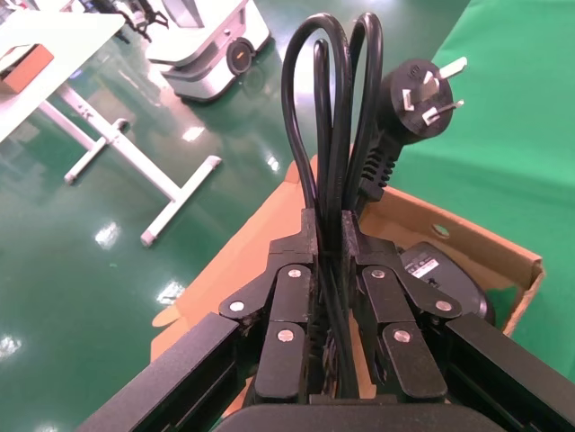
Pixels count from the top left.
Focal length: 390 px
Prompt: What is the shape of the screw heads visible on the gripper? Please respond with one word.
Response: Round

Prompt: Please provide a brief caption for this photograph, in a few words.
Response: Robotic gripper holding a black power cord

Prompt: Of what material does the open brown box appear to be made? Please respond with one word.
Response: Cardboard

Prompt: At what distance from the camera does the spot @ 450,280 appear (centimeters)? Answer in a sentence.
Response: From the lens, the spot @ 450,280 is about 30.1cm away.

